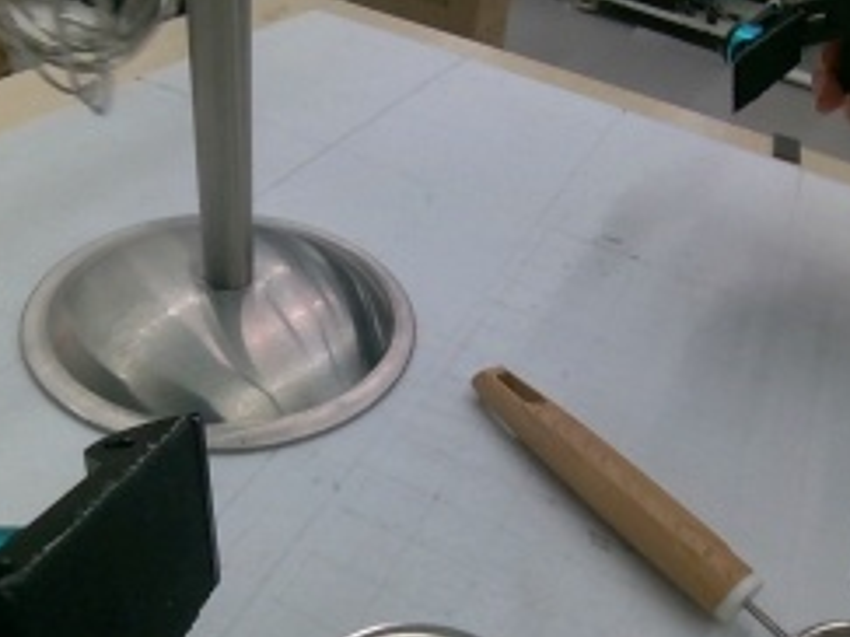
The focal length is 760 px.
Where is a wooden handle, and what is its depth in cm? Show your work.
Pixel: (645, 512)
Endpoints: (484, 372), (744, 602)
Size in pixels = sqrt((744 - 484)^2 + (602 - 372)^2) = 347 px
Physical size ≈ 11.9 cm
Depth = focal length * physical size / size in pixels = 760 * 11.9 / 347 = 26.1 cm
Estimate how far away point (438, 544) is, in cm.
24.1
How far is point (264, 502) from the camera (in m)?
0.240
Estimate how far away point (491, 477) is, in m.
0.266
